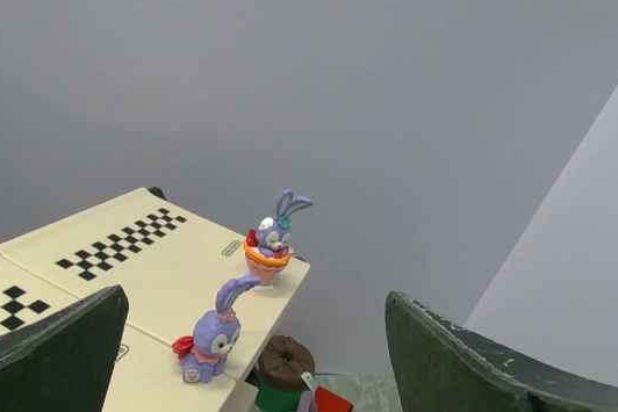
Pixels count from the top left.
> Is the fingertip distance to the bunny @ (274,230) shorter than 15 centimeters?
no
